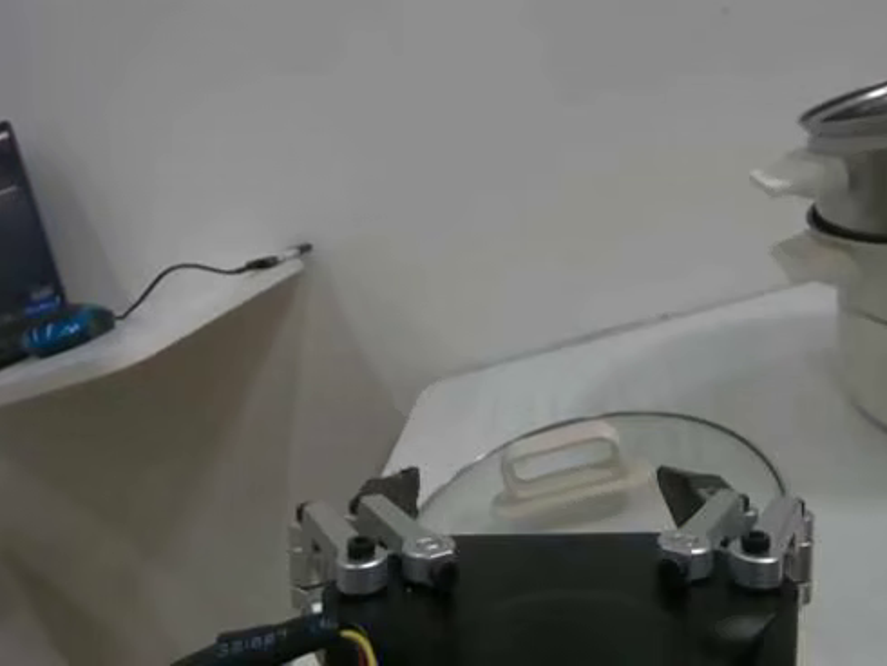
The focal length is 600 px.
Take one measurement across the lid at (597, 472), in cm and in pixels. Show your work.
True size ≈ 26.3 cm
Endpoints: (456, 474), (775, 470)
Apparent size = √((775 − 456)² + (474 − 470)²) = 319 px
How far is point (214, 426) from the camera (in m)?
0.849
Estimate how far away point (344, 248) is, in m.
0.753
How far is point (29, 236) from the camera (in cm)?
73.3
